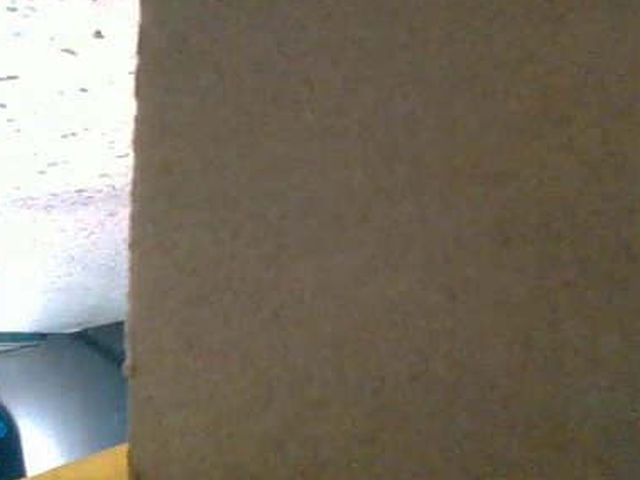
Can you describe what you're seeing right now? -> A flat brown surface that looks like cardboard fills most of my view, with a bright speckled area, a shiny grey surface and a bit of yellow-orange visible along the left side.
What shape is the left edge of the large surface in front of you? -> It is a nearly straight, vertical edge that is slightly rough.
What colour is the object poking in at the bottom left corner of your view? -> Yellow-orange
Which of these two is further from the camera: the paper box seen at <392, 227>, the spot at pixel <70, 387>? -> Of the paper box seen at <392, 227> and the spot at pixel <70, 387>, the camera is farther from the spot at pixel <70, 387>.
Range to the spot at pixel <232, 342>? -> The camera depth at the spot at pixel <232, 342> is 5.4 centimetres.
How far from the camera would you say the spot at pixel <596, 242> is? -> The depth of the spot at pixel <596, 242> is 5.0 centimetres.
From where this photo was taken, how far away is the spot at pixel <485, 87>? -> The spot at pixel <485, 87> sits 5.1 centimetres from the camera.
